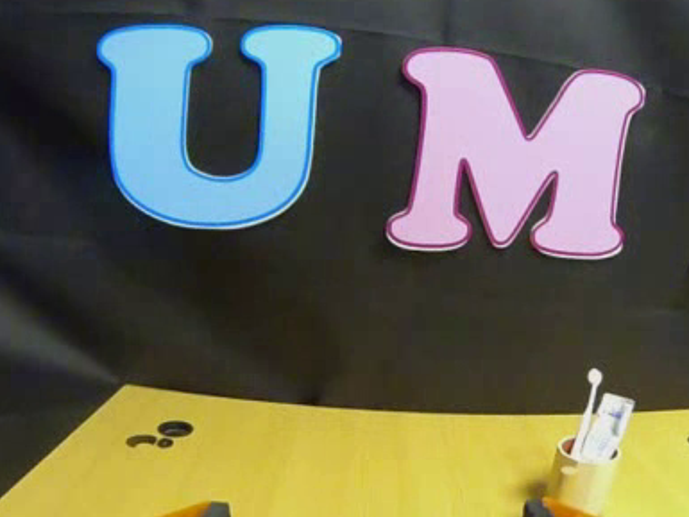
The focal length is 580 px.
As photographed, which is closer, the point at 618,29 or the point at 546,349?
the point at 618,29

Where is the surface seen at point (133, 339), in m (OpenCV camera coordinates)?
(-0.292, 0.125, 0.745)

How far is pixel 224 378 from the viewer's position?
0.766 metres

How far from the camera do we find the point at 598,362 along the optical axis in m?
0.730

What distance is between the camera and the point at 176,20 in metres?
0.603

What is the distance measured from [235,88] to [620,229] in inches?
20.22

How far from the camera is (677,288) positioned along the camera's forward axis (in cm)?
69.2

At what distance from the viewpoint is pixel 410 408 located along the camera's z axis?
78.2cm

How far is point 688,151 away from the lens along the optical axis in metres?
0.631

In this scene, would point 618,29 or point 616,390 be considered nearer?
point 618,29

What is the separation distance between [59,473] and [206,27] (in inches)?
23.55

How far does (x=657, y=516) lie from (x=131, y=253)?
2.418ft

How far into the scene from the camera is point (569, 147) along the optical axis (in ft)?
2.087

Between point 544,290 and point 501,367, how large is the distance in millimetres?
135

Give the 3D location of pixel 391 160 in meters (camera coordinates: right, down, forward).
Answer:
(0.054, -0.131, 0.658)

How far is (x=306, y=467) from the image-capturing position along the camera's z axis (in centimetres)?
63.2

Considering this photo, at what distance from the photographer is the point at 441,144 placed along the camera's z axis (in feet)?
2.115

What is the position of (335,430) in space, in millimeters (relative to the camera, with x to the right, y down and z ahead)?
(-14, 261, 736)

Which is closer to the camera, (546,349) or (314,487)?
(314,487)

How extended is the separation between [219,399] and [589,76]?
70.1 cm

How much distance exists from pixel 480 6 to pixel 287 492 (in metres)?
0.663
